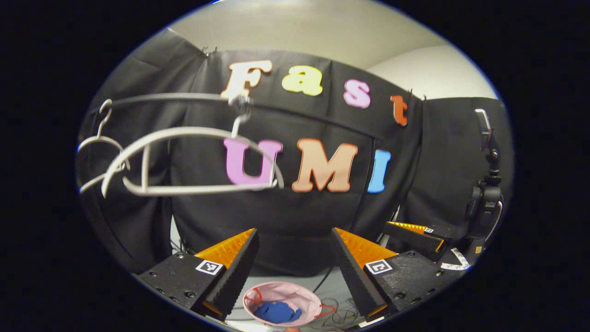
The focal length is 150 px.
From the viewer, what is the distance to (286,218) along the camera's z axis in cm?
62.8

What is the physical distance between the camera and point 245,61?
0.481 metres

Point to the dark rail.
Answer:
(161, 97)

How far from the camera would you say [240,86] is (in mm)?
508

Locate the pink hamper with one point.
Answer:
[289,292]

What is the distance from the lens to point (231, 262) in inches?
2.88

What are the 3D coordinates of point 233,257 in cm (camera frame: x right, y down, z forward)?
(-4.4, 7.2, 8.1)

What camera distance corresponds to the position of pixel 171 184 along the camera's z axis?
529mm

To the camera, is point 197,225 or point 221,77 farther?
point 197,225

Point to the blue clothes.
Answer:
(275, 313)

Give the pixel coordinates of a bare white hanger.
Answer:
[184, 161]

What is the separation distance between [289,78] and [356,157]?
504mm

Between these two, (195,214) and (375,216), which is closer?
(195,214)

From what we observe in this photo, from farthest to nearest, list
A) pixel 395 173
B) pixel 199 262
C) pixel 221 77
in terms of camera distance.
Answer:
1. pixel 395 173
2. pixel 221 77
3. pixel 199 262

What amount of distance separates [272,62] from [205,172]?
64.1 cm

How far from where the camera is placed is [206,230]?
1.899 feet

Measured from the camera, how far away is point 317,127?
23.08 inches

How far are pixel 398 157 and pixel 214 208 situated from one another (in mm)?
973

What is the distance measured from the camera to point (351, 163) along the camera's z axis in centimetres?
63.4

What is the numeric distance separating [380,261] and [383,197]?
72.6 centimetres

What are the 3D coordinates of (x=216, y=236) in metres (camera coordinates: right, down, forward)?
(-0.393, 0.390, 0.597)
